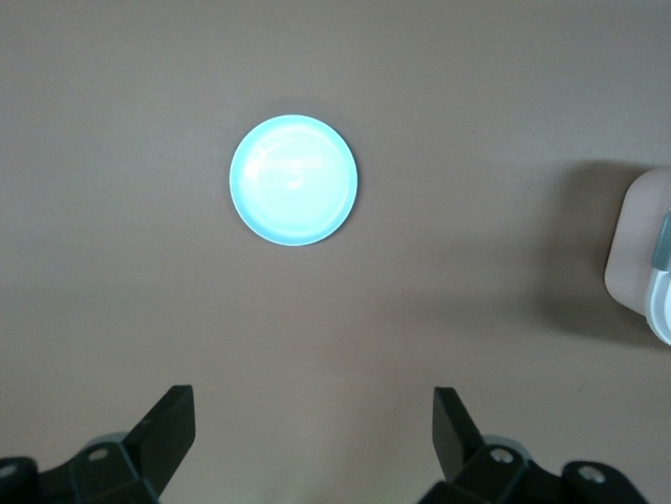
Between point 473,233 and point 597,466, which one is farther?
point 473,233

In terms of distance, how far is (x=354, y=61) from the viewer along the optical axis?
571 mm

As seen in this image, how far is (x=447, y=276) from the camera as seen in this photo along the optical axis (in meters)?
0.610

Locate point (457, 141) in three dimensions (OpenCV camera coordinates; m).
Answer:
(0.170, -0.165, 0.579)

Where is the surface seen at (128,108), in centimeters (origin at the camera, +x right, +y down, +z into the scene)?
(-31.2, -21.9, 59.9)

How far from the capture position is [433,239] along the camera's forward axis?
0.603 metres

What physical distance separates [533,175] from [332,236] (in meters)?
0.302

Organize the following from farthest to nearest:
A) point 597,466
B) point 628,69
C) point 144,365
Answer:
point 144,365, point 628,69, point 597,466

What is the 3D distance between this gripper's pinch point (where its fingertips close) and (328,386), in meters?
0.504

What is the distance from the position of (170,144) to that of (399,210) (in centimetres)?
35.5

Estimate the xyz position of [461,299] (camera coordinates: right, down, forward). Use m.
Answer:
(0.186, 0.065, 0.613)

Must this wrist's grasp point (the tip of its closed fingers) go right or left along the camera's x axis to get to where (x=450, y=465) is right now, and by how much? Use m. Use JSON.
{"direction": "right", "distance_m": 0.046}

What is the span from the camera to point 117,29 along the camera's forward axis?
58.3cm

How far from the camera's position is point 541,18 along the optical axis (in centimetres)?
54.8

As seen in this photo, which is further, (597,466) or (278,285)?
(278,285)

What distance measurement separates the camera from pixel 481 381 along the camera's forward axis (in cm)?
63.1

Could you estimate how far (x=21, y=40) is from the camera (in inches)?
23.33

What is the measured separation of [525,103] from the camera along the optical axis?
0.566 metres

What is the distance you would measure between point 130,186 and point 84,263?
147mm

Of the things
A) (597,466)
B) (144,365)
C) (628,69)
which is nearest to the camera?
(597,466)

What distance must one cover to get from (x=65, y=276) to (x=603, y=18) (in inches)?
34.43

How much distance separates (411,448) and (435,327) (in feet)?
0.682

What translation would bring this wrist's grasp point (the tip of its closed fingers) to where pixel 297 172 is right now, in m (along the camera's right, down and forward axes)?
(-0.050, -0.184, 0.428)

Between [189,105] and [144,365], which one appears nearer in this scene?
[189,105]

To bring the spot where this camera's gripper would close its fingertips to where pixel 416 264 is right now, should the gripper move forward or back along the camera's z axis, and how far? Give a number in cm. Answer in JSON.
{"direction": "forward", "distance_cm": 44.5}

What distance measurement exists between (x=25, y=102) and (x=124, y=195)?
0.199 m

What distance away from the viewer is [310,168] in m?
0.590
